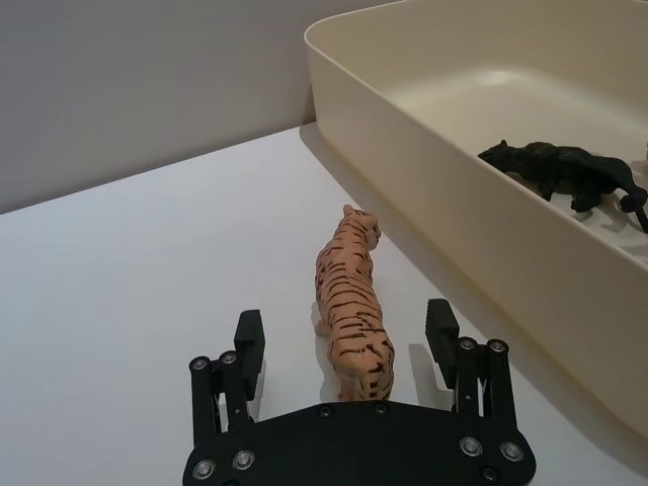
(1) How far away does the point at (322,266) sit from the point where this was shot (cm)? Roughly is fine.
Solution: 16
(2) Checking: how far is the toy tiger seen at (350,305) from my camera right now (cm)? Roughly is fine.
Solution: 14
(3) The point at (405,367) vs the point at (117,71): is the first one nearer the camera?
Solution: yes
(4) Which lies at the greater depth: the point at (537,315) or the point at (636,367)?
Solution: point at (537,315)
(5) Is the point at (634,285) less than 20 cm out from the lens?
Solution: yes
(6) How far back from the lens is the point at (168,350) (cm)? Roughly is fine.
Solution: 18
